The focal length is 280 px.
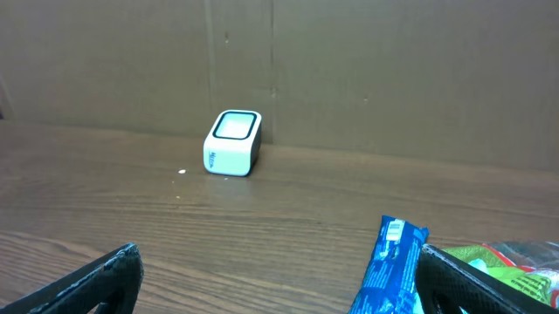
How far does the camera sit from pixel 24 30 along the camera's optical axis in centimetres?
70.3

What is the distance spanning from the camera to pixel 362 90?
21.96 inches

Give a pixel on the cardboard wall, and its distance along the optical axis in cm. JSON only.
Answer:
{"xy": [394, 71], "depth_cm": 52.9}

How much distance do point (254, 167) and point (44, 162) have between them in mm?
428

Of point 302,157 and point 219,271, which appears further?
point 302,157

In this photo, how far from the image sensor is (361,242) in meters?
0.364

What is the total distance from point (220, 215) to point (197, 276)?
10.9 cm

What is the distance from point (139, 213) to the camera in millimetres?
416

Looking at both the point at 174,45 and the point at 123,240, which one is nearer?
the point at 123,240

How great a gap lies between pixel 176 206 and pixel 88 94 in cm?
50.6

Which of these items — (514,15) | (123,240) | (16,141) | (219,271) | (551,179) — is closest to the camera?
(219,271)

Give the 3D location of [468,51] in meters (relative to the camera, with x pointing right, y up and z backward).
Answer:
(0.334, 0.181, -0.488)

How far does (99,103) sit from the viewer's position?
73.1 centimetres

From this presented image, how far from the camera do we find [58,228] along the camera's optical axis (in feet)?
1.266

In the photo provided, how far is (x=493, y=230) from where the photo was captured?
0.382 metres

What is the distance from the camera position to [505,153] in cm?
53.6

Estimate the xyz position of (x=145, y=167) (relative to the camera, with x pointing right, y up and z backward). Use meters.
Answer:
(-0.256, -0.022, -0.549)

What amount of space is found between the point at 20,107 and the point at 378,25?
0.974 m
